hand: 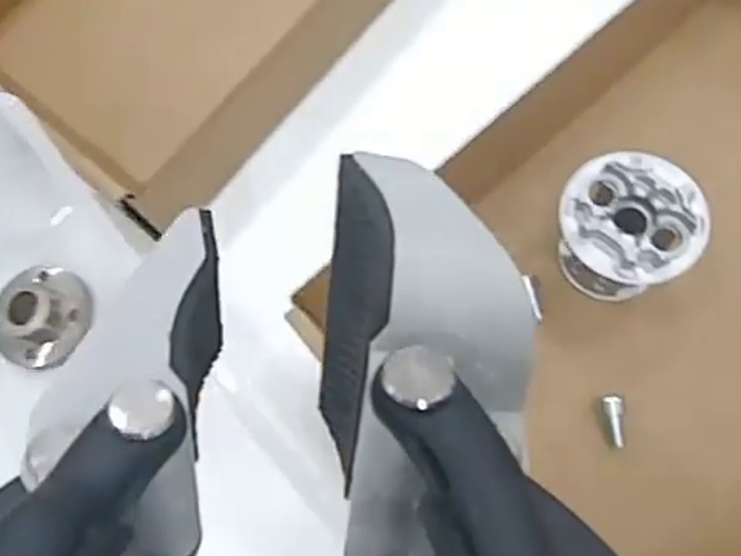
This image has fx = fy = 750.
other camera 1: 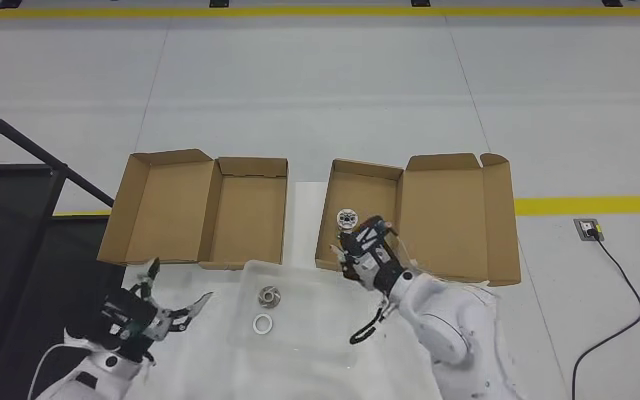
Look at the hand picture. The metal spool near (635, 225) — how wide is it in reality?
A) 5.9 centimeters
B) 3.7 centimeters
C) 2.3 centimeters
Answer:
A
